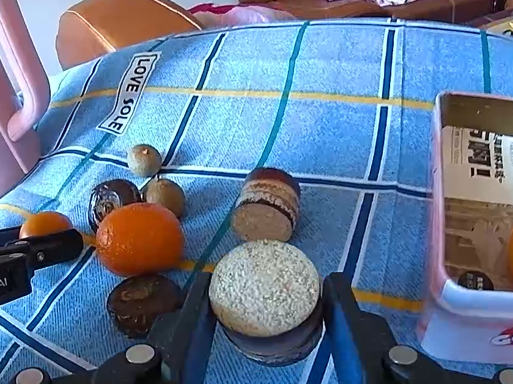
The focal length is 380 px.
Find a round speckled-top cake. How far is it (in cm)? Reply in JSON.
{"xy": [264, 289], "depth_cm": 9.9}
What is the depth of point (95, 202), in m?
0.220
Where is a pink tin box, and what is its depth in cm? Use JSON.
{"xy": [485, 323], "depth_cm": 11.1}
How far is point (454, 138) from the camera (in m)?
0.226
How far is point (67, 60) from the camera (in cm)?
151.1
